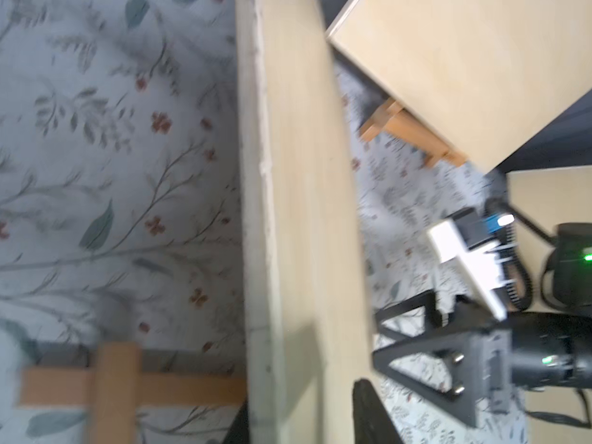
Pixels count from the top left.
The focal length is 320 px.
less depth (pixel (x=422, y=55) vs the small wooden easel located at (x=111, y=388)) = the small wooden easel located at (x=111, y=388)
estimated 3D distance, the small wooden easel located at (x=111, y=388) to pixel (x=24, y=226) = 4.3 inches
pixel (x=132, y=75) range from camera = 10.1 inches
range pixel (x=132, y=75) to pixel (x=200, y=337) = 7.9 inches
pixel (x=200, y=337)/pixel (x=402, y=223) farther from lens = pixel (x=402, y=223)
